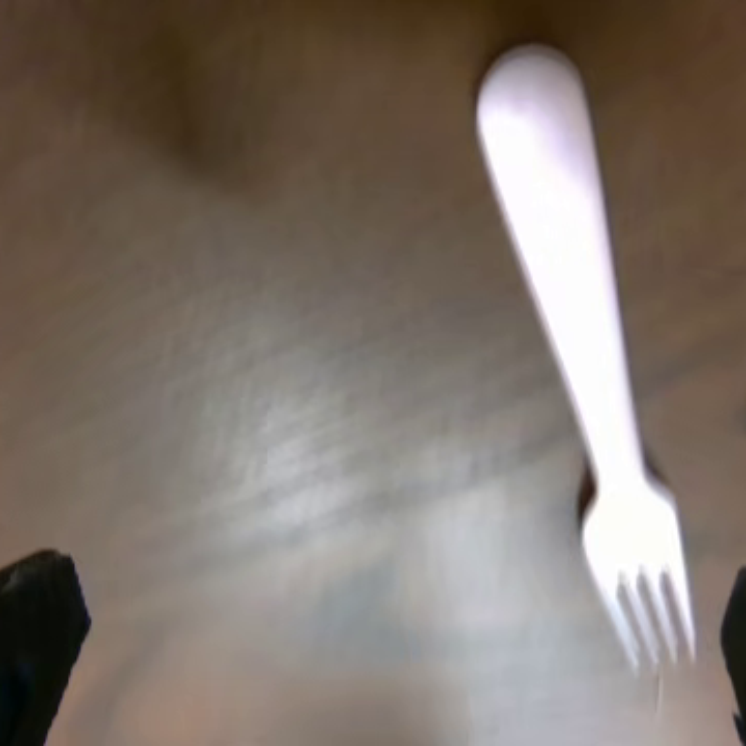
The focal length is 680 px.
Question: The white utensil handle located at [535, 133] width in inches? Just the number.
Answer: 0.8

Question: Along its longest axis, how long is the white utensil handle located at [535, 133] in inches? Just the number.
Answer: 4.2

Question: At what distance from the camera does the white utensil handle located at [535, 133] appear in inches? Just the number.
Answer: 5.6

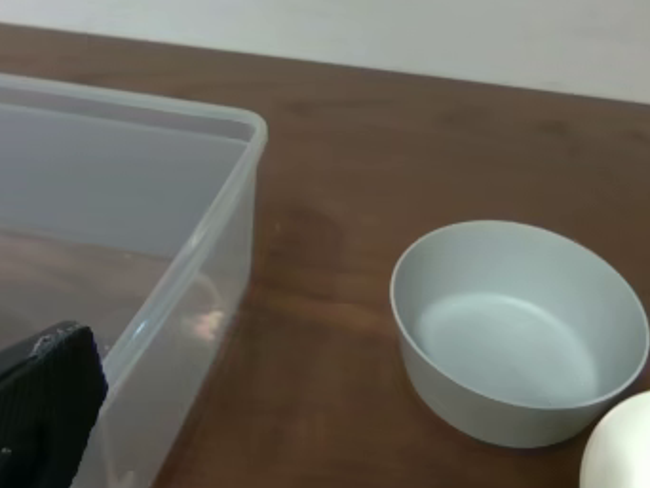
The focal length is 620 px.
Question: The container located at [519, 312] width in inches? Just the number.
Answer: 4.6

Question: At what distance from the camera does the container located at [519, 312] appear in inches? Just the number.
Answer: 13.5

